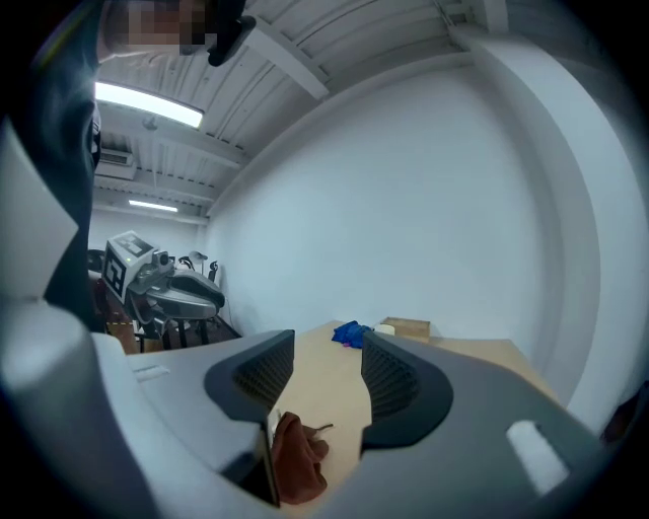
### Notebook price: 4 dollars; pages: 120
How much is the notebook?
4 dollars

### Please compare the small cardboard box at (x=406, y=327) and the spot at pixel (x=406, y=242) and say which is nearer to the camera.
the small cardboard box at (x=406, y=327)

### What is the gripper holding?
Nothing clearly; its jaws are open

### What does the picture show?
A wide-angle view past a gripper's two dark jaws to a pale table with a reddish-brown cloth, a blue item and a small box, in a white-walled room with other equipment in the background.

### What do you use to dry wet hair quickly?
A hair dryer

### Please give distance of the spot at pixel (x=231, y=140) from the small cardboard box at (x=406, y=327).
3.26 m

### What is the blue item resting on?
The pale table

